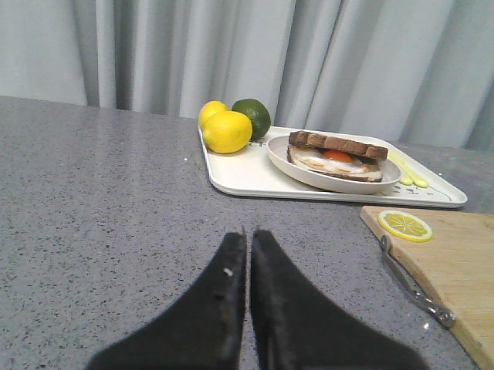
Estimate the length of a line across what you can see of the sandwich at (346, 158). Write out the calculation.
Physical span ≈ 13.8 cm
Opposite edges: (288, 146), (379, 166)
Apparent span = √((379 − 288)² + (166 − 146)²) = 93 px
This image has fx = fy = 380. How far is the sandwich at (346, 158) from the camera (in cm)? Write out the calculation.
Distance from the camera = focal length × physical span / apparent span = 380 × 13.8 / 93 = 56.4 cm
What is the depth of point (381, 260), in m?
0.382
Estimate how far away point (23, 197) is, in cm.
38.5
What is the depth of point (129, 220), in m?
0.376
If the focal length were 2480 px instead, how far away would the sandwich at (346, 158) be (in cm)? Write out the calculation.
Distance from the camera = focal length × physical span / apparent span = 2480 × 13.8 / 93 = 368.0 cm
